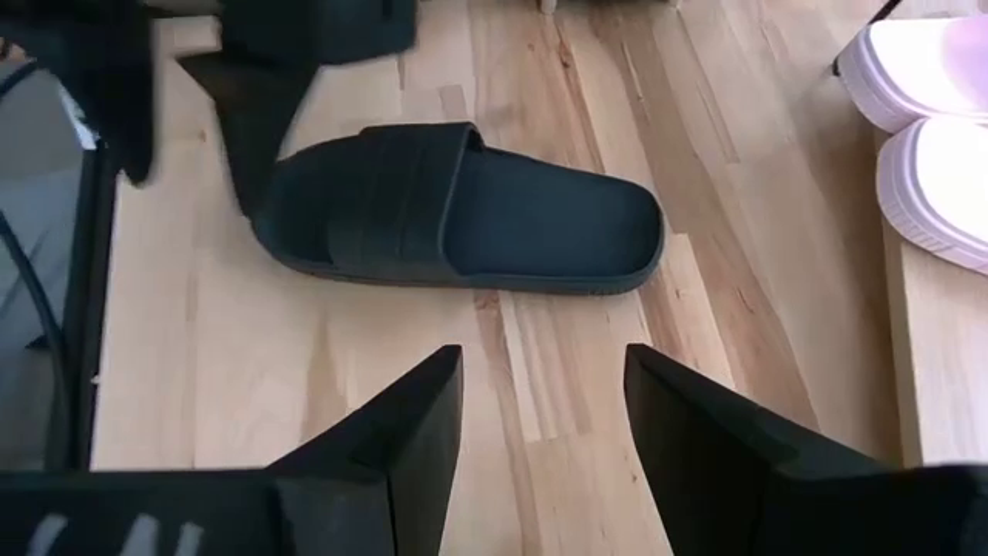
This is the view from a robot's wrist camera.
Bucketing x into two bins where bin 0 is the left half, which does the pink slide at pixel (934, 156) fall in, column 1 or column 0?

Column 1

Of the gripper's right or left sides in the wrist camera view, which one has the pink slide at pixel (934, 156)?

Right

